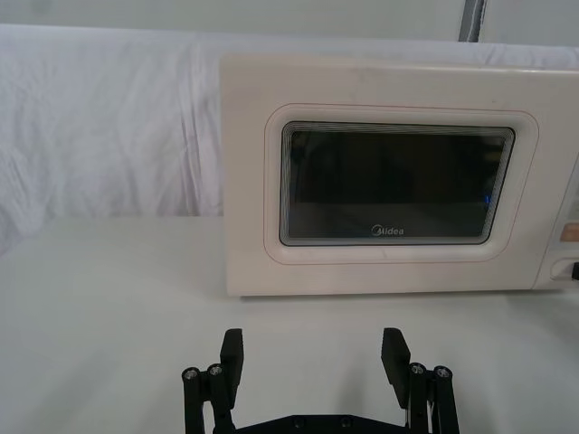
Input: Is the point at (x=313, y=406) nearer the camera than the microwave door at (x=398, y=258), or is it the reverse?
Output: I'd say the point at (x=313, y=406).
